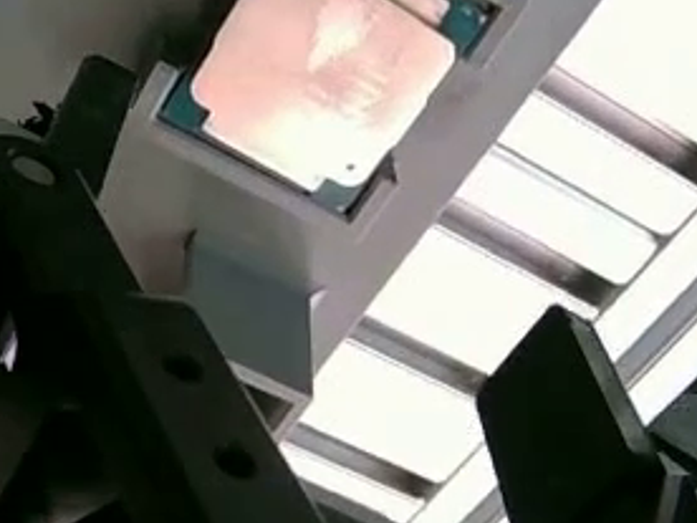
Query: Judging by depth only, is the surface at (650, 415) nearer to the viewer than the surface at (263, 286)?
(A) No
(B) Yes
Result: A
Query: How far off is the surface at (448, 140) from whoever took this picture?
(A) 23 cm
(B) 11 cm
Result: A
Query: The surface at (516, 506) vs the surface at (104, 16), which is nearer the lens?
(A) the surface at (516, 506)
(B) the surface at (104, 16)
Result: A
Query: Along the viewing direction, how far away is the surface at (465, 440)?
(A) 29 cm
(B) 15 cm
Result: A
Query: Give the 3D distance separating the surface at (665, 59) and the surface at (263, 286).
(A) 10 cm
(B) 6 cm
(C) 17 cm
Result: A
Query: Distance, the surface at (465, 440) to the surface at (104, 16)?
(A) 65 cm
(B) 7 cm
(C) 32 cm
(D) 15 cm
Result: D
Query: Can you measure the surface at (650, 415) to the surface at (516, 506)?
(A) 25 cm
(B) 16 cm
Result: B
